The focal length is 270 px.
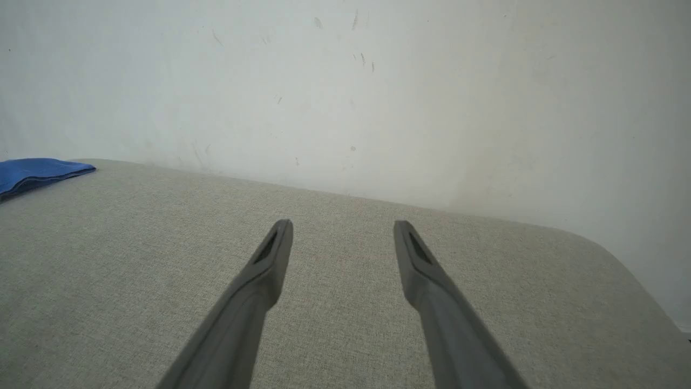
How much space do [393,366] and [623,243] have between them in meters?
0.584

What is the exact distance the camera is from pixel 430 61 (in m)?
0.409

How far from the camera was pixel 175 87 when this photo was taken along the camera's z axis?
21.48 inches

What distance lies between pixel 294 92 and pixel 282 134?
0.298ft

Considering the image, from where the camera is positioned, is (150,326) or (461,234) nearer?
(150,326)

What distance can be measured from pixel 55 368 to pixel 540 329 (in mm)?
420

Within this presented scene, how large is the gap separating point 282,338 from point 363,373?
72 millimetres

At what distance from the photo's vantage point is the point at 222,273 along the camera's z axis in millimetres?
275

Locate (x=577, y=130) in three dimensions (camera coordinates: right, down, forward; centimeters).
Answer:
(37.6, -13.5, 40.9)

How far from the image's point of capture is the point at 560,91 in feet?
1.269

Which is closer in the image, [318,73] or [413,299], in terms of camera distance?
[413,299]

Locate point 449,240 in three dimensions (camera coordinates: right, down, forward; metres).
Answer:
(0.143, 0.035, 0.356)

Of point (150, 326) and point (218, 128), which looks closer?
point (150, 326)

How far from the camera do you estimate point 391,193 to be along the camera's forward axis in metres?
0.553

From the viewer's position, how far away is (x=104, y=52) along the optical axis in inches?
21.28

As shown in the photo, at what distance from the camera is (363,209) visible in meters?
0.410

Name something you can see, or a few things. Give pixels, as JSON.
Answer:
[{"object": "shirt", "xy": [38, 170]}]

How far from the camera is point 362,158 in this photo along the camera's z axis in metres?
0.527
